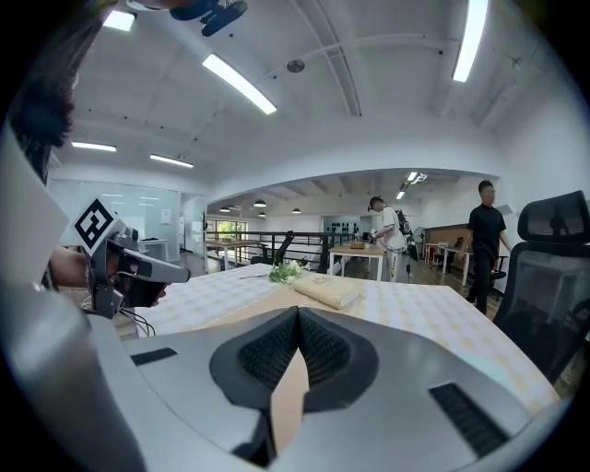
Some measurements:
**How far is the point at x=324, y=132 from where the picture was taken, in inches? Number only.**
105.4

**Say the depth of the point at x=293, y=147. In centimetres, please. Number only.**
306.0

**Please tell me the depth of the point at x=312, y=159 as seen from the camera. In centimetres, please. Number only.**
287.4

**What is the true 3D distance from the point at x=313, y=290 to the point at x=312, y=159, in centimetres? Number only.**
310.9

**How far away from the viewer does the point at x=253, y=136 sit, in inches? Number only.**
131.7

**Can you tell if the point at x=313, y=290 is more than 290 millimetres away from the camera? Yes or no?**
yes

